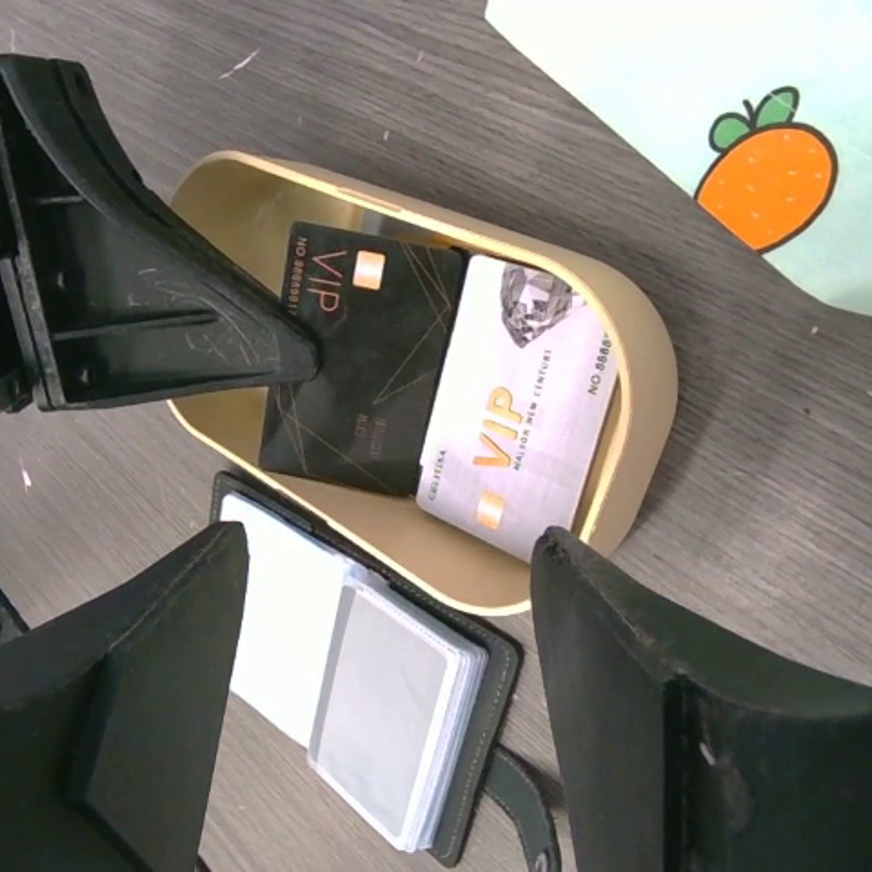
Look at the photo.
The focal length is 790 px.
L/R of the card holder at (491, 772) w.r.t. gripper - right
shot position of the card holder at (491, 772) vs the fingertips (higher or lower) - lower
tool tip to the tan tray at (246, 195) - 18 cm
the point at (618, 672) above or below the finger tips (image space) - below
